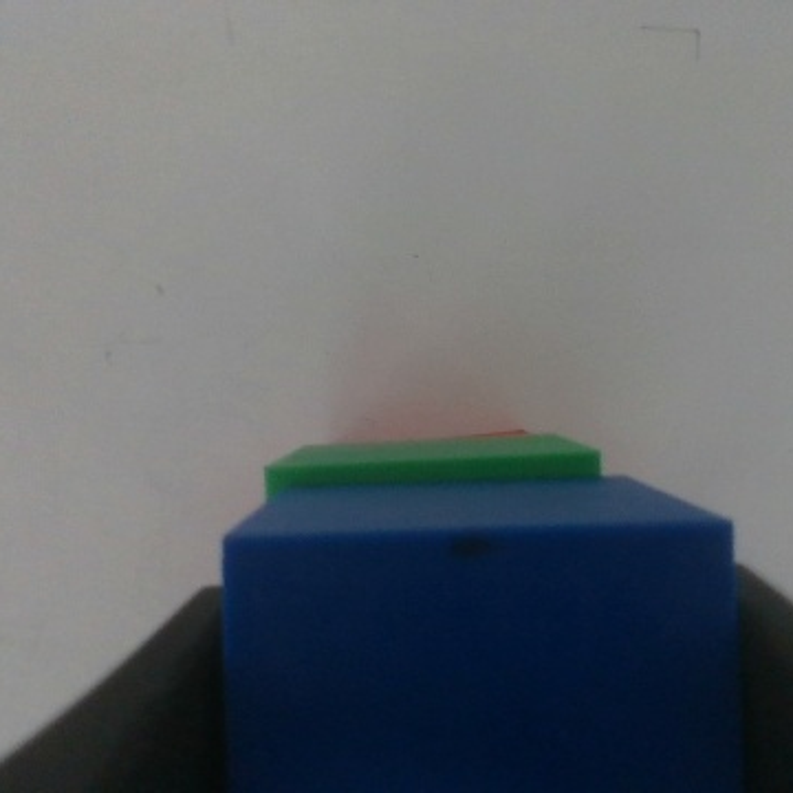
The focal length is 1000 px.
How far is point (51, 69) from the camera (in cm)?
24.3
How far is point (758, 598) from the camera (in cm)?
10.8
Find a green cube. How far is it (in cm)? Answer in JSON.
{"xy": [435, 465], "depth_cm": 20.1}
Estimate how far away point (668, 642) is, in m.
0.108
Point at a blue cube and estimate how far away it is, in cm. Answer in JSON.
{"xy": [476, 642], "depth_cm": 10.5}
